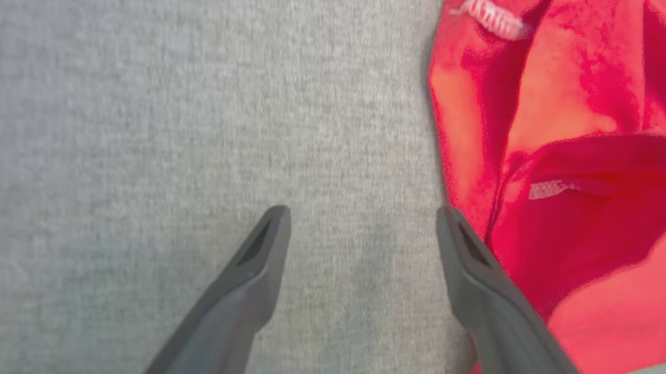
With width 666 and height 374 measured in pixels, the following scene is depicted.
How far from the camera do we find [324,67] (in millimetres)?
120

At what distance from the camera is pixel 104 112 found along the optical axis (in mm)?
100

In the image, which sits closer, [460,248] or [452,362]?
[460,248]

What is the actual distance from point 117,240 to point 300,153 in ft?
0.18

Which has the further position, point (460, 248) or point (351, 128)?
point (351, 128)

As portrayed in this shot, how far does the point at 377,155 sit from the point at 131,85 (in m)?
0.07

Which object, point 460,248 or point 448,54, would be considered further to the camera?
point 448,54

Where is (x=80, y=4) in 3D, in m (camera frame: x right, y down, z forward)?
(-0.067, -0.048, 0.100)

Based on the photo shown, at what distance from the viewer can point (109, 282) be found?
0.10m

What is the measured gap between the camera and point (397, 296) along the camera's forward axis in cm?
12.4

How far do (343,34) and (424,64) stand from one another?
1.22 inches

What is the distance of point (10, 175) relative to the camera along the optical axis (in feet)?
0.31

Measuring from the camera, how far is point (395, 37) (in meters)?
0.13

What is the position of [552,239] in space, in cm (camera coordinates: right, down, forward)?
(7.7, 1.8, 12.5)

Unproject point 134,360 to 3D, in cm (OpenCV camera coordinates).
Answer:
(-5.4, 4.7, 10.0)

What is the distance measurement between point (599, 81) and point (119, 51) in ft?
0.51

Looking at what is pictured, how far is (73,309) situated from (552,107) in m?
0.16

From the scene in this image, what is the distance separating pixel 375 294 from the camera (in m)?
0.12

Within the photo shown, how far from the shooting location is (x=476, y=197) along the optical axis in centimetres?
12.9

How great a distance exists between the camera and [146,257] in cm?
10.2

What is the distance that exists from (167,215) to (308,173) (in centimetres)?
4.2
